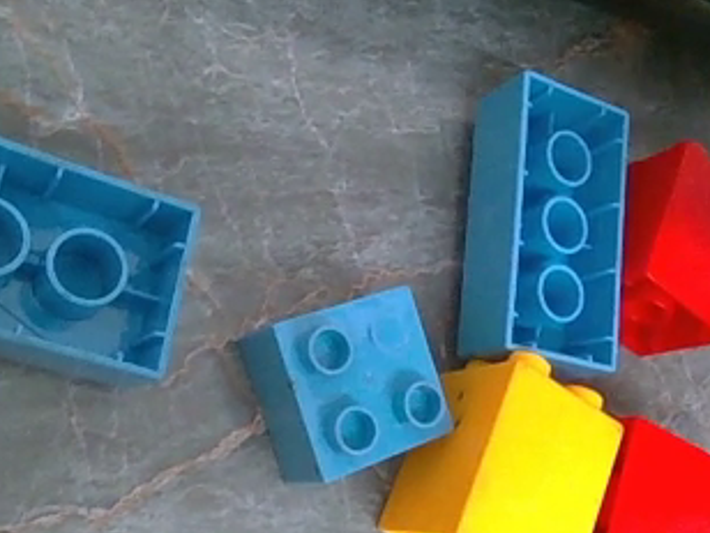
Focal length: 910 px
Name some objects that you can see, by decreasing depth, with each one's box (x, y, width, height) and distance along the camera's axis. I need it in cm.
blue toy brick: [459, 72, 170, 299]; 20.6 cm
blue toy brick: [240, 286, 212, 196]; 17.6 cm

